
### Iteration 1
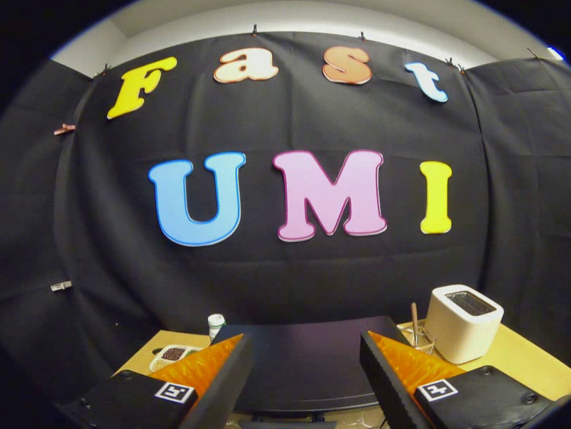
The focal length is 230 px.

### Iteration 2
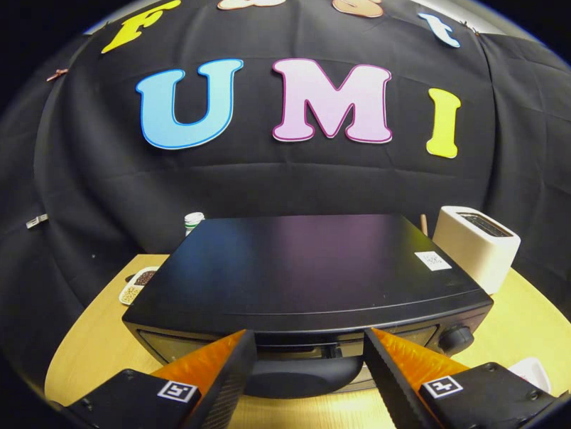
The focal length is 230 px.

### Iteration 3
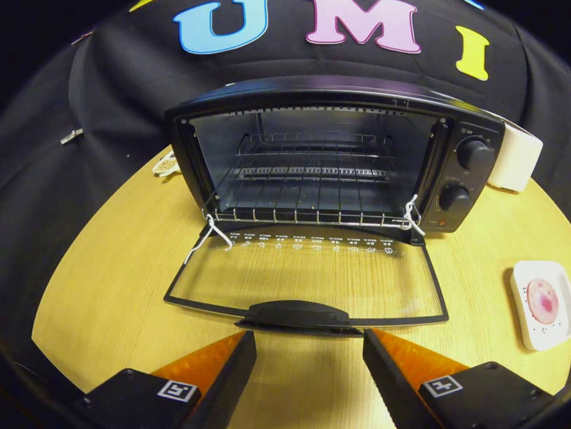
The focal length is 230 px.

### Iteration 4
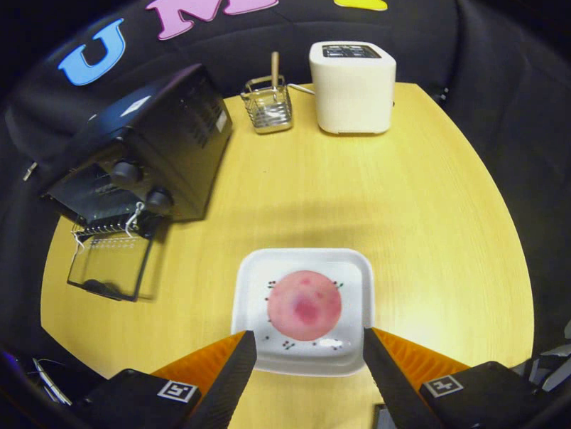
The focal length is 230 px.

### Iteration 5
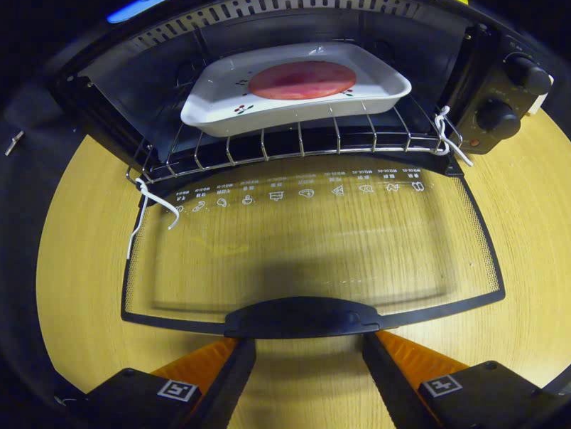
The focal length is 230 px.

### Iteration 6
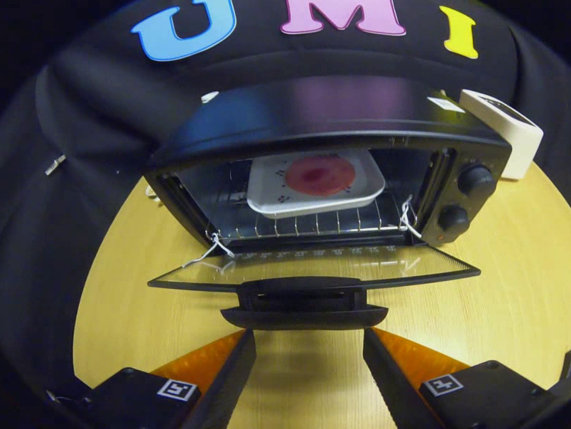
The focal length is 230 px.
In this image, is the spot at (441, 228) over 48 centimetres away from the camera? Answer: no
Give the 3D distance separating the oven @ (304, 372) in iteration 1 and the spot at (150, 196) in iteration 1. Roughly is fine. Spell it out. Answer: seventy-four centimetres
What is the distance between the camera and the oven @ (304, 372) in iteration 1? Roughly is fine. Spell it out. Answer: twenty-four centimetres
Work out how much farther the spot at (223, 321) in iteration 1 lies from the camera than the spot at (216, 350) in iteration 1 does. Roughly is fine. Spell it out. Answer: thirty-two centimetres
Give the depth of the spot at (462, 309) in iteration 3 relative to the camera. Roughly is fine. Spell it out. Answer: eighteen centimetres
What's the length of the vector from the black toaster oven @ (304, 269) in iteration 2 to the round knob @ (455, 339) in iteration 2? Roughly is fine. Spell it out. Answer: sixteen centimetres
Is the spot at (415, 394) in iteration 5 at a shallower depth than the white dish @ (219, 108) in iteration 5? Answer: yes
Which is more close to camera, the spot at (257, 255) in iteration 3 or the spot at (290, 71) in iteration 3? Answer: the spot at (257, 255) in iteration 3
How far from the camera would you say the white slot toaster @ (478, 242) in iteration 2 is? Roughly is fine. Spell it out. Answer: thirty-two centimetres
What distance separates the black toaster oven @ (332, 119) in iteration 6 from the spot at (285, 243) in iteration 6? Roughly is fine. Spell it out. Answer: seventeen centimetres
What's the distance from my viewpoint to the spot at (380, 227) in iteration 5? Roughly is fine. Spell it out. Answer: seventeen centimetres
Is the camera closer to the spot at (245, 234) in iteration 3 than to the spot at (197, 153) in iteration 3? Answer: no
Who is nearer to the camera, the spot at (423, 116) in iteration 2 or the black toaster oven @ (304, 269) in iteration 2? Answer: the black toaster oven @ (304, 269) in iteration 2
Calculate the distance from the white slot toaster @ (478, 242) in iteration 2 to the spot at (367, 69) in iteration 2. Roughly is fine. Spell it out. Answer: sixty-three centimetres
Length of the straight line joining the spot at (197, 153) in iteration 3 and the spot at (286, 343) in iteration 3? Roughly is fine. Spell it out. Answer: twenty-three centimetres
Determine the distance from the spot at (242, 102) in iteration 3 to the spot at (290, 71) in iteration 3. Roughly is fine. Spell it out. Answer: fifty-five centimetres
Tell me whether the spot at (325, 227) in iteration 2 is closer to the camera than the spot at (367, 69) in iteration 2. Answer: yes
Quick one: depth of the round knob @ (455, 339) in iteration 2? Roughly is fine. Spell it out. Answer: thirteen centimetres
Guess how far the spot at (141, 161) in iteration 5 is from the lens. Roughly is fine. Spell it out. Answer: fifteen centimetres
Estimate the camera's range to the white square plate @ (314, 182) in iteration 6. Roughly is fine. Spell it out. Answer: twenty-seven centimetres
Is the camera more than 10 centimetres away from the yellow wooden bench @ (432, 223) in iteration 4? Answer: yes
